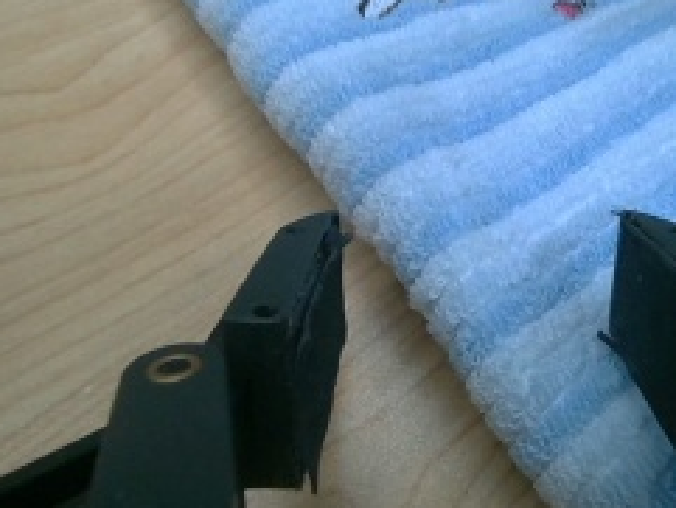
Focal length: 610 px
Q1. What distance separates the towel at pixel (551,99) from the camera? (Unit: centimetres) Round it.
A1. It's 13 centimetres away.

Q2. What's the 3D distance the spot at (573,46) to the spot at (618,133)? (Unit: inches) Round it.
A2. Estimated: 1 inch.

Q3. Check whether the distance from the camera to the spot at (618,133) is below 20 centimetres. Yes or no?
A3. yes

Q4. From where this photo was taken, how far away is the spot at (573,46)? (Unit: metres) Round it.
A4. 0.14 metres, roughly.

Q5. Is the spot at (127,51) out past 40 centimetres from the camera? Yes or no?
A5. no

